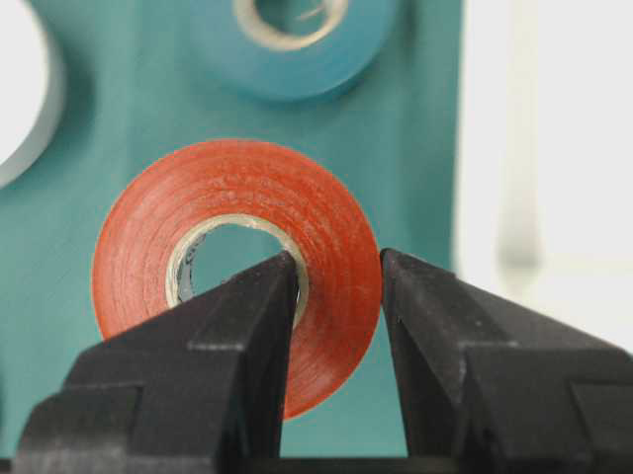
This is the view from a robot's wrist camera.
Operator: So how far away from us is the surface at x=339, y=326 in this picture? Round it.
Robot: about 6in
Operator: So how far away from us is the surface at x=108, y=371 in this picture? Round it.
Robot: about 3in
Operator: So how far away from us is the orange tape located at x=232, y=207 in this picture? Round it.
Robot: about 6in
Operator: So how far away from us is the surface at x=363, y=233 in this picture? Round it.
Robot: about 6in
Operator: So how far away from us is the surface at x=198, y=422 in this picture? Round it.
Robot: about 3in
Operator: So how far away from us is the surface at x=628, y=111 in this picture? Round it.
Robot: about 10in
